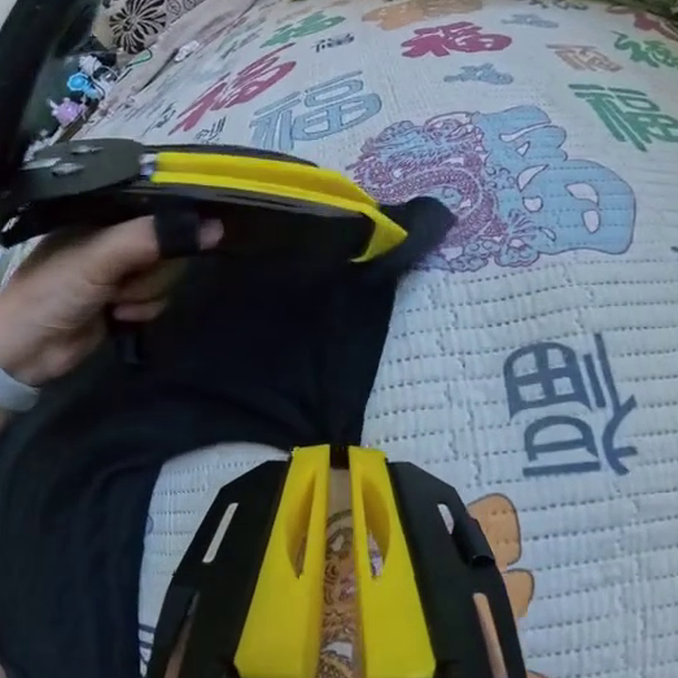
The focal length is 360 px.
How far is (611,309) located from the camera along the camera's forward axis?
0.16 meters

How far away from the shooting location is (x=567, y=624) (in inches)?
4.13

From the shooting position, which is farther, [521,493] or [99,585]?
[99,585]

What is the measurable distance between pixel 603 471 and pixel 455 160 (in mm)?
219

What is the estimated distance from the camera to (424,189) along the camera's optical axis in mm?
242

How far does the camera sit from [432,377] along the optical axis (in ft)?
0.59

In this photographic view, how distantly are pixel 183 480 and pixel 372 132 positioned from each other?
0.30 m

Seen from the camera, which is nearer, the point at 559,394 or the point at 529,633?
the point at 529,633

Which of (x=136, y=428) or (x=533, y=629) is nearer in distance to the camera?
(x=533, y=629)

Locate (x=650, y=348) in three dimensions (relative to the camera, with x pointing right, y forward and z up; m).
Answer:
(0.156, 0.149, 0.008)

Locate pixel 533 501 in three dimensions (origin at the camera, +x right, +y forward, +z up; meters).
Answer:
(0.088, 0.137, -0.066)

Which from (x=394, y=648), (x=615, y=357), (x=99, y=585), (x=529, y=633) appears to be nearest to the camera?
(x=394, y=648)

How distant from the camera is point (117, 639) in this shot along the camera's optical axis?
0.17m

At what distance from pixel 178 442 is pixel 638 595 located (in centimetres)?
27.5

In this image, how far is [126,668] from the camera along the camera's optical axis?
164 millimetres

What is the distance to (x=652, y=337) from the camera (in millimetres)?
150

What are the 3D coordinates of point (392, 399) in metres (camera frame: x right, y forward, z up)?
(0.027, 0.182, -0.030)

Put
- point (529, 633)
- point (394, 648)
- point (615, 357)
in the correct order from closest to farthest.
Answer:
point (394, 648)
point (529, 633)
point (615, 357)

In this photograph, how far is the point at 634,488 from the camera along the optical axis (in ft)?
0.40

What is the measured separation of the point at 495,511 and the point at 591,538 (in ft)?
0.15

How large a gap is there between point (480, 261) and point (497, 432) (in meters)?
0.10

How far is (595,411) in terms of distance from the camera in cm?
14.5

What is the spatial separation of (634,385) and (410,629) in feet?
0.54
